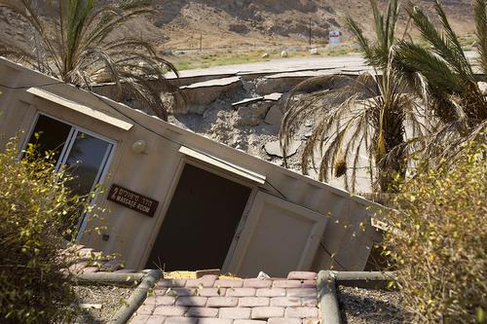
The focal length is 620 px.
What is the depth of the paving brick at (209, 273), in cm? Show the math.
Opposite edges: (195, 274), (221, 272)
Physical size ≈ 27.7 cm
Size in pixels = √((221 − 195)² + (274 − 272)²) = 26 px
Depth = focal length × physical size / size in pixels = 620 × 27.7 / 26 = 660.5 cm
